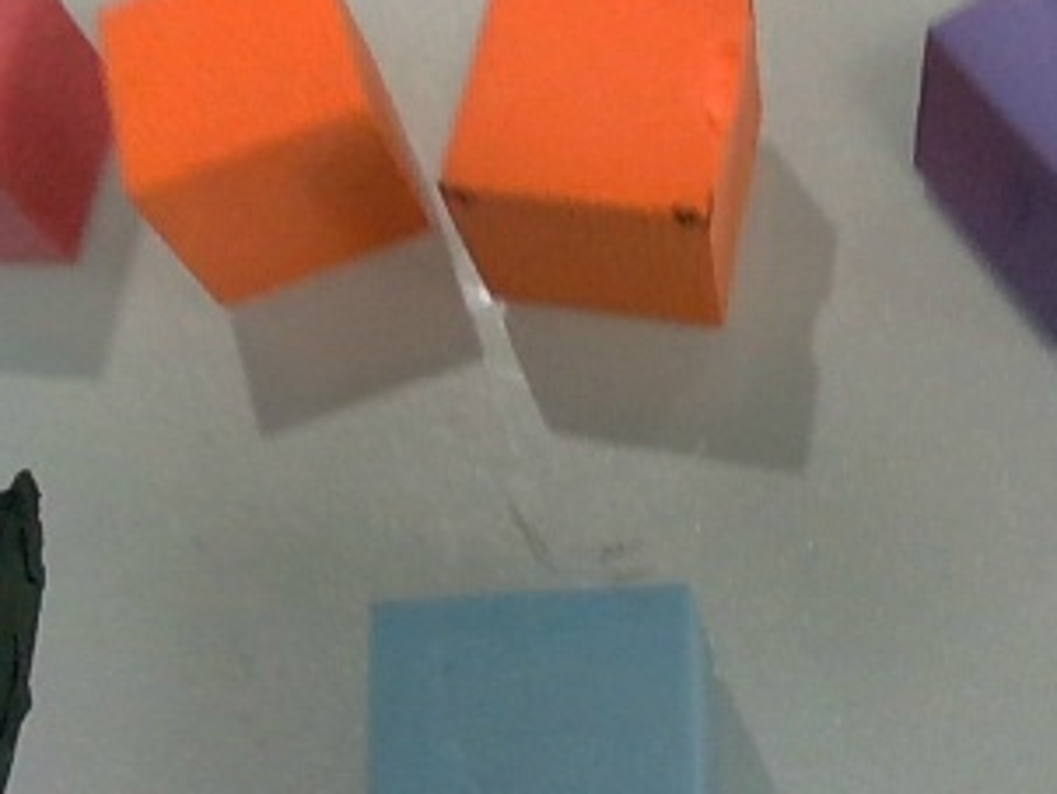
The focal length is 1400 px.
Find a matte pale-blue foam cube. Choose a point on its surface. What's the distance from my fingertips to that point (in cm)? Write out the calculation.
Where the fingertips would meet: pixel (559, 508), depth: about 10.0 cm
Matte pale-blue foam cube: pixel (537, 718), depth: about 24.1 cm
Ahead = object depth - fingertip depth = 24.1 - 10.0 = 14.1 cm
Right of the fingertips: about 0.7 cm
Down from the fingertips: about 6.8 cm
Distance = sqrt(ahead^2 + right^2 + down^2) = sqrt(14.1^2 + 0.7^2 + 6.8^2) = 15.7 cm
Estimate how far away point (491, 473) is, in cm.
33.6
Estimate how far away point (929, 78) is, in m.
0.309
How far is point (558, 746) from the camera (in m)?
0.237
